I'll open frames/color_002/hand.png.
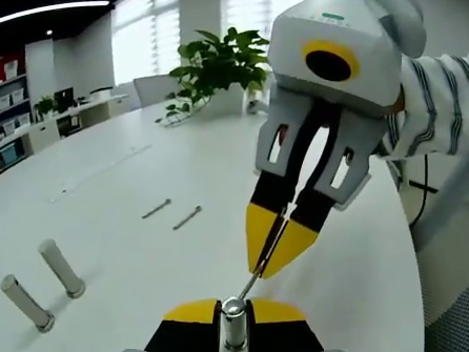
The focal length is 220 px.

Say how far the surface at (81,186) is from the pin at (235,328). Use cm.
roughly 40.1 centimetres
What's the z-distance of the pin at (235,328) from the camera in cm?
roughly 11.1 centimetres
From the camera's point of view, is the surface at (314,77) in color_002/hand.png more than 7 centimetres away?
yes
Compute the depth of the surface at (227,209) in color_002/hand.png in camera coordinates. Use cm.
roughly 29.5 centimetres
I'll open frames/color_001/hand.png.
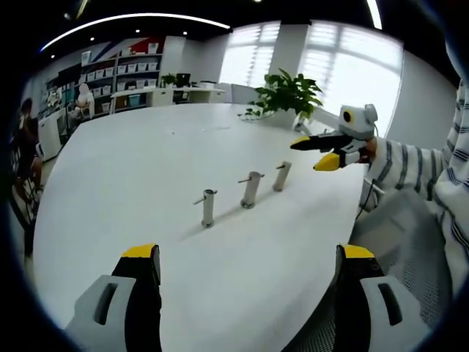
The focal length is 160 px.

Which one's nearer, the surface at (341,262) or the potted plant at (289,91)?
the surface at (341,262)
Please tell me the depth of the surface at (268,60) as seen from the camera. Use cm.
roughly 252.2 centimetres
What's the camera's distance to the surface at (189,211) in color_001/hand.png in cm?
roughly 23.7 centimetres
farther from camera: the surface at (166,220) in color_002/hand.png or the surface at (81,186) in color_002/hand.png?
the surface at (81,186) in color_002/hand.png
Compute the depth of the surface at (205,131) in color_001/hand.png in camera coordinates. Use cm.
roughly 54.7 centimetres
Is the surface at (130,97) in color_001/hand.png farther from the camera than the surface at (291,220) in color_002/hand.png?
yes
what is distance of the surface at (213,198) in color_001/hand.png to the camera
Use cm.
roughly 19.6 centimetres
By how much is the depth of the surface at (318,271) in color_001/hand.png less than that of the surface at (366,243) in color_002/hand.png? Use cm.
4.3 centimetres
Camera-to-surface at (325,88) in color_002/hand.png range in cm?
roughly 11.4 centimetres
